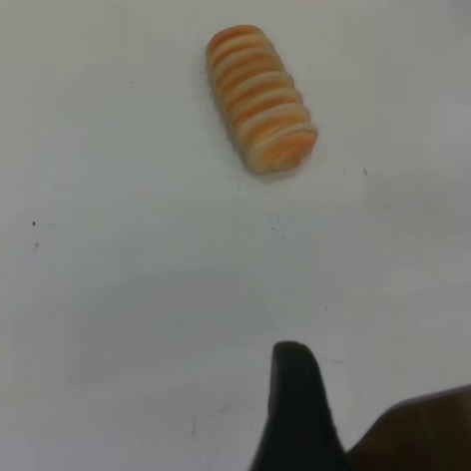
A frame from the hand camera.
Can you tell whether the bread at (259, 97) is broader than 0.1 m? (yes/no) No.
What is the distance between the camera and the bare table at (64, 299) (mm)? The camera is 464 mm from the bare table at (64, 299).
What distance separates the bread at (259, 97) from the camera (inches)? I'd estimate 19.3 in.
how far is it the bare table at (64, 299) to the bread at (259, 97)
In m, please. Approximately 0.222 m.
